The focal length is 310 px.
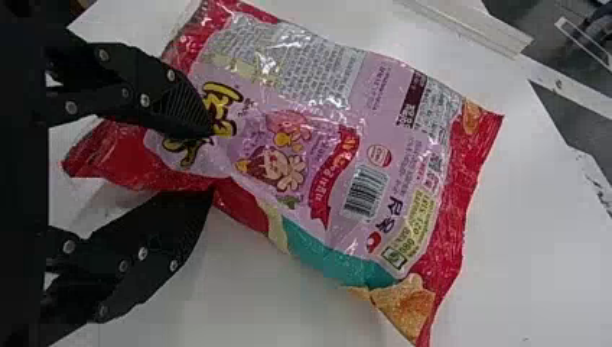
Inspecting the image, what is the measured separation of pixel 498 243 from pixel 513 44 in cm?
48.3

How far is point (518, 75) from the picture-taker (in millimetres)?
547

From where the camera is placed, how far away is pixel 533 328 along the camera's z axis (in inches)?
9.20

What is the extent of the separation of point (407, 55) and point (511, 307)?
316 millimetres

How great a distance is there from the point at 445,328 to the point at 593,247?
237 millimetres

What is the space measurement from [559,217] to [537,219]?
0.04 meters

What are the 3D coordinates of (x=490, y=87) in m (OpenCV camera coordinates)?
(0.267, -0.126, 0.465)

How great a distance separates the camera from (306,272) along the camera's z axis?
0.20m

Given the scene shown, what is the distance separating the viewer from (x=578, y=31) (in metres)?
4.42

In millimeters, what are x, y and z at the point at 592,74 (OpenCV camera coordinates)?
(3389, -1176, 3746)

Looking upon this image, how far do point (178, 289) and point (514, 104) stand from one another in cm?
50.4

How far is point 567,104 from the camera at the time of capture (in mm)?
2828

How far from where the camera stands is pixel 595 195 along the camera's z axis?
1.280ft

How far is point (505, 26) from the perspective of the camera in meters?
0.56

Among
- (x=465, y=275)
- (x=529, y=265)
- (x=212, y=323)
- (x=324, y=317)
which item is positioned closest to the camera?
(x=212, y=323)

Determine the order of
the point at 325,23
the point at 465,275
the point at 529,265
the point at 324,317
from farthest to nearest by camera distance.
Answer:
the point at 325,23 > the point at 529,265 > the point at 465,275 > the point at 324,317

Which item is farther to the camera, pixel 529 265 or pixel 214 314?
pixel 529 265

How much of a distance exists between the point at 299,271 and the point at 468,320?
0.13 metres

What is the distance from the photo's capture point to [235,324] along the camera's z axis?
0.529 feet

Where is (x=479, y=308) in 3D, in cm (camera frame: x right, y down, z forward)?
(12.3, 9.9, 22.6)

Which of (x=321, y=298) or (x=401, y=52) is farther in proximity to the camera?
(x=401, y=52)

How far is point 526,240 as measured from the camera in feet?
0.95

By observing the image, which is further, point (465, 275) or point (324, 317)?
point (465, 275)
